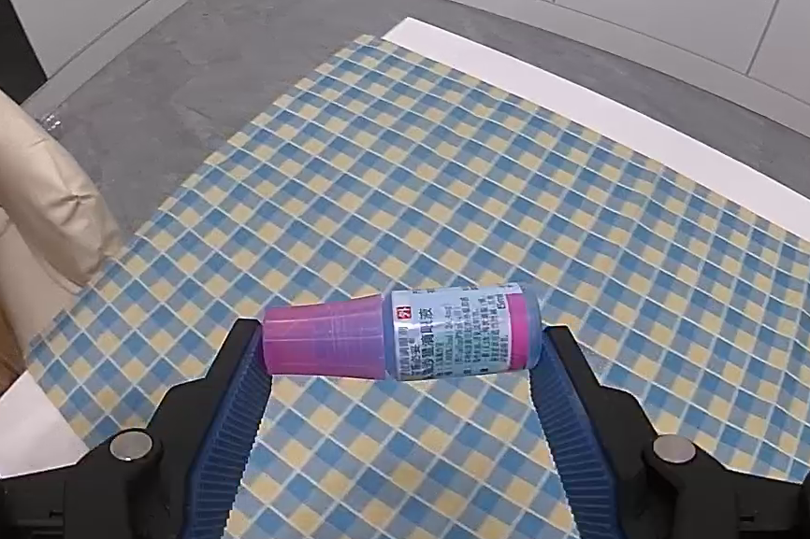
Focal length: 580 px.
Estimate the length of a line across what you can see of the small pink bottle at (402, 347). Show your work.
Real size ≈ 1.9 cm
Endpoints: (400, 289), (404, 380)
Size in the image = √((404 - 400)² + (380 - 289)²) = 91 px
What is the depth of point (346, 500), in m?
0.288
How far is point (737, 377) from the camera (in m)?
0.318
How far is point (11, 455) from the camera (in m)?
0.292
